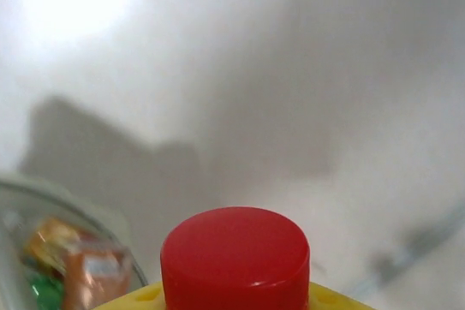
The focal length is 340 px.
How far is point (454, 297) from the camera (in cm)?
78.7
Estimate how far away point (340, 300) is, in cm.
7.8
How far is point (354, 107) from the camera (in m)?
0.61
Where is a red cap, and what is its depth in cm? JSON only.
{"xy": [236, 262], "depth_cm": 6.6}
